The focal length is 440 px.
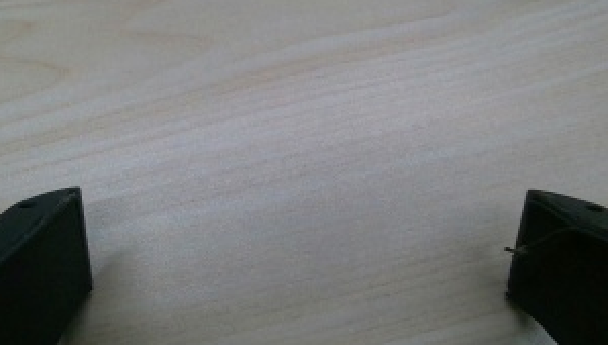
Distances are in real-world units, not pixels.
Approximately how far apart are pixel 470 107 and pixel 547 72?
28mm

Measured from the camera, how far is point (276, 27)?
0.138 meters

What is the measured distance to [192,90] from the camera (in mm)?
125

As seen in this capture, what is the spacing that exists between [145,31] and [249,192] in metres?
0.064

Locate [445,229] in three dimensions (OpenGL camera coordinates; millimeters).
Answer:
(35, -14, -113)

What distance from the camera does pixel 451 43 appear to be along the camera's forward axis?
0.140 meters

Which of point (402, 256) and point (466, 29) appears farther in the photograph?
point (466, 29)

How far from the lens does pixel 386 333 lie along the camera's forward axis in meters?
0.100

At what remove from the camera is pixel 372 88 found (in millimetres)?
130

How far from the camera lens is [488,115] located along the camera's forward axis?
12.9cm

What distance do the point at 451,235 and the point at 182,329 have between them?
2.68 inches

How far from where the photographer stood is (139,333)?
0.095 meters

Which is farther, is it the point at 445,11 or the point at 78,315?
the point at 445,11

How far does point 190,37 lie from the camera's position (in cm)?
13.4

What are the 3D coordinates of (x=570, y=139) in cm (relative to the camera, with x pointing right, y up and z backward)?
(7.2, 0.9, -12.7)

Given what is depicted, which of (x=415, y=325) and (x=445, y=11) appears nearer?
(x=415, y=325)

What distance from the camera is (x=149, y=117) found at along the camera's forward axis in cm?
12.0

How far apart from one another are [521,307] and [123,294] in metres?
0.090

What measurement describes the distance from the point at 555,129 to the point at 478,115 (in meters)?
0.021

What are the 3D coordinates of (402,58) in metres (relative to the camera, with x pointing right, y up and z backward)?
(0.029, 0.034, -0.136)
